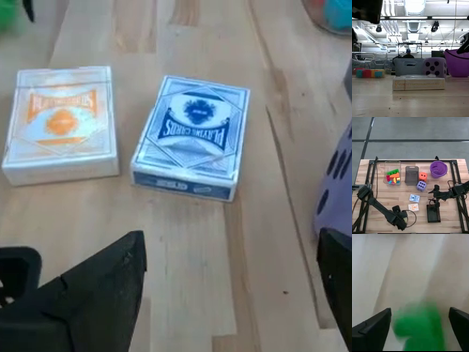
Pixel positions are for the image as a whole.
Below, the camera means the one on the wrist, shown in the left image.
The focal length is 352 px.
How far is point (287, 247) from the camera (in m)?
0.216
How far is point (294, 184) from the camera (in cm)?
24.2
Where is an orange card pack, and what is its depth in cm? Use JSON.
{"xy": [63, 122], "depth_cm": 22.8}
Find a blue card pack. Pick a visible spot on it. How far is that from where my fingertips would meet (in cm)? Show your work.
Where the fingertips would meet: at (240, 252), depth ~ 10.9 cm
Blue card pack: at (190, 135), depth ~ 23.0 cm
Ahead = object depth - fingertip depth = 23.0 - 10.9 = 12.1 cm
Right of the fingertips ~ -2.1 cm
Down from the fingertips ~ -5.6 cm
Straight-line distance = sqrt(ahead**2 + right**2 + down**2) = sqrt(12.1**2 + (-2.1)**2 + (-5.6)**2) = 13.5 cm
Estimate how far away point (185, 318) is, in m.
0.187
